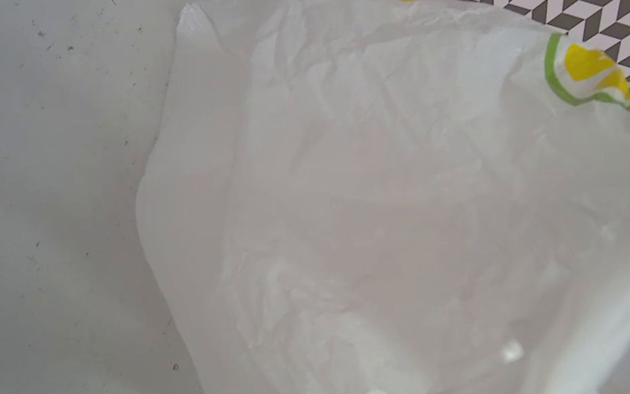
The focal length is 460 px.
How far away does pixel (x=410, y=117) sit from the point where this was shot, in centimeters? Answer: Looks like 14.1 centimeters.
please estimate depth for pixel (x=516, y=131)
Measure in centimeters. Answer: Close to 12.6 centimeters.
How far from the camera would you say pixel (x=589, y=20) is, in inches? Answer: I'd say 21.0 inches.
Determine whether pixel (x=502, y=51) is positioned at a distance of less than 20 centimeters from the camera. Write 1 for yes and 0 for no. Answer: 1
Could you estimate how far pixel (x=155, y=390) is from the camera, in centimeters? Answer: I'd say 21.1 centimeters.
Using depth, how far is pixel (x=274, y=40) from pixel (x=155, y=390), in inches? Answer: It comes to 6.2 inches.
